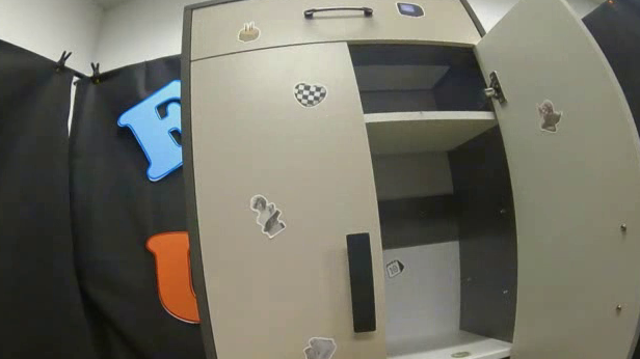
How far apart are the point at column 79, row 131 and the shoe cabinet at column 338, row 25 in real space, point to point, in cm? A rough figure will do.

Approximately 102 cm

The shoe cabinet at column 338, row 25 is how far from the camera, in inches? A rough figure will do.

Approximately 15 in

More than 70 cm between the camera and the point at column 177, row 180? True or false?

True

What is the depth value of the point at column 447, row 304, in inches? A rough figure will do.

Approximately 24 in

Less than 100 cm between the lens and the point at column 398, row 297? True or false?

True

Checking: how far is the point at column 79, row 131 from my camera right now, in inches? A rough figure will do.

Approximately 37 in

